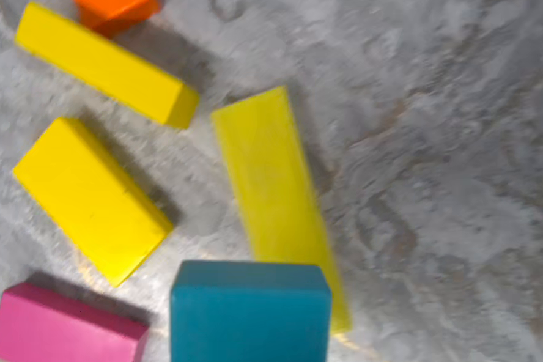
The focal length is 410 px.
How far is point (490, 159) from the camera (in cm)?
16.0
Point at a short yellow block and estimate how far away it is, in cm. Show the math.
Position in the image: (68, 172)
Opposite edges: (39, 139), (146, 258)
Size in the image = sqrt((146 - 39)**2 + (258 - 139)**2) = 160 px
True size ~ 6.0 cm
Depth = focal length * true size / size in the image = 410 * 6.0 / 160 = 15.4 cm
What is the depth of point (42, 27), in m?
0.143
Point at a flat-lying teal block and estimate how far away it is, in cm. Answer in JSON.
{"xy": [251, 312], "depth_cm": 7.7}
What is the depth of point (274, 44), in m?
0.164
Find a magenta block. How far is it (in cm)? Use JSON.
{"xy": [72, 343], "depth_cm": 16.9}
